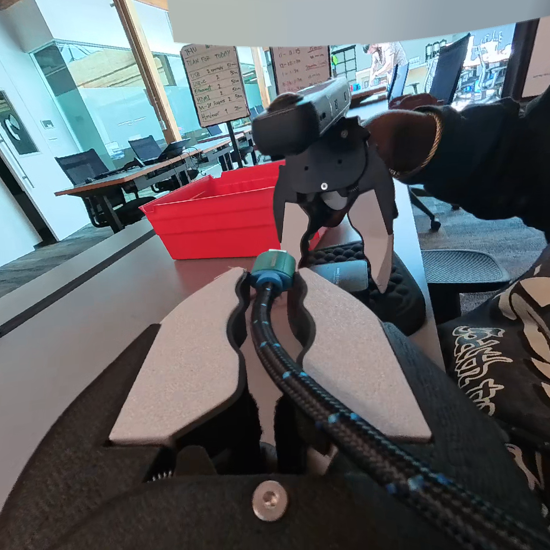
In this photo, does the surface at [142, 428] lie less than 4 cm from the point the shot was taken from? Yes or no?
No
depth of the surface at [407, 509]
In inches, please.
Depth: 1.8 in.
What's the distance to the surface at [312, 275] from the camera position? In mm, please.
The surface at [312, 275] sits about 119 mm away.
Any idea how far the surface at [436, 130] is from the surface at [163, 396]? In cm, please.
About 34.1 cm.
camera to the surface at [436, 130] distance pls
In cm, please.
I'd say 30.3 cm.
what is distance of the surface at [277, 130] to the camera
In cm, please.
The surface at [277, 130] sits about 18.9 cm away.
